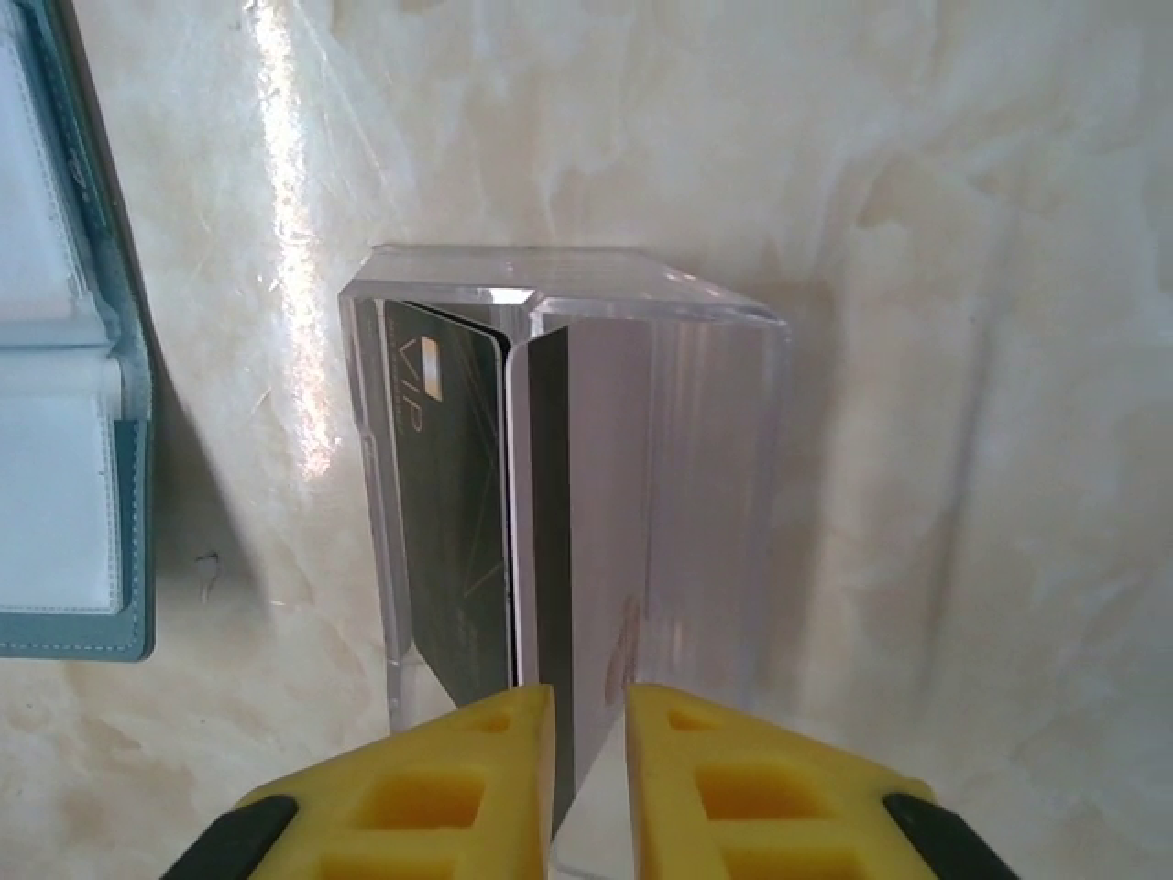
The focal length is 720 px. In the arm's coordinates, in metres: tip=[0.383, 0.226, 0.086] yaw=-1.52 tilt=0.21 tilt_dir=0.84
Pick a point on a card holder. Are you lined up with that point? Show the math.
Card holder: pixel (76, 358)
Spot straight below the gripper: (631, 531)
Gap right in the image ~ -0.132 m
Gap up in the image ~ 0.032 m
Image right, in the arm's axes = (cos(yaw), sin(yaw)) = (cos(-1.52), sin(-1.52)) = (0.051, -0.999)
Image up, in the arm's axes = (-sin(yaw), cos(yaw)) = (0.999, 0.051)
Move = gap right * image right + gap up * image up = -0.132 * (0.051, -0.999) + 0.032 * (0.999, 0.051) = (0.025, 0.134) m
Goal = tip + move = (0.383, 0.226) + (0.025, 0.134) = (0.408, 0.360) m
Distance to move = sqrt(0.025**2 + 0.134**2) = 0.136 m
Lined up (within 0.02 m)? 0.136 >= 0.02, so no
